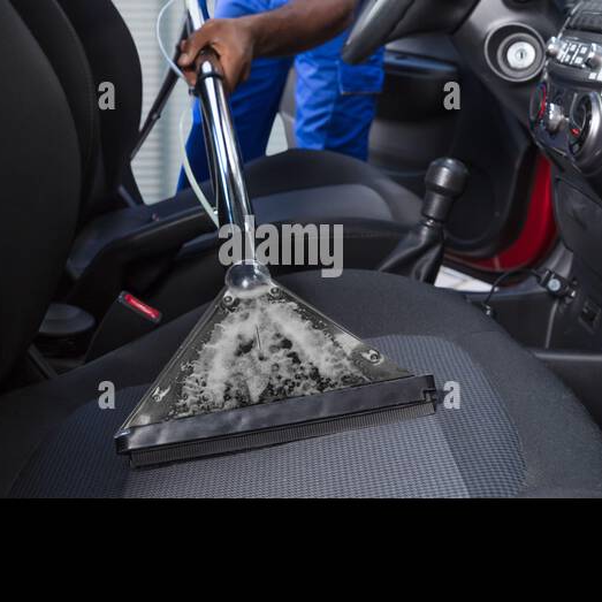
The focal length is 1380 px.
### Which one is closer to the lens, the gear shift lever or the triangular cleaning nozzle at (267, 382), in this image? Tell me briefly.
Should be the triangular cleaning nozzle.

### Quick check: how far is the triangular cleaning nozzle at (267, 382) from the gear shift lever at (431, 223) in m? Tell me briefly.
Around 0.65 meters.

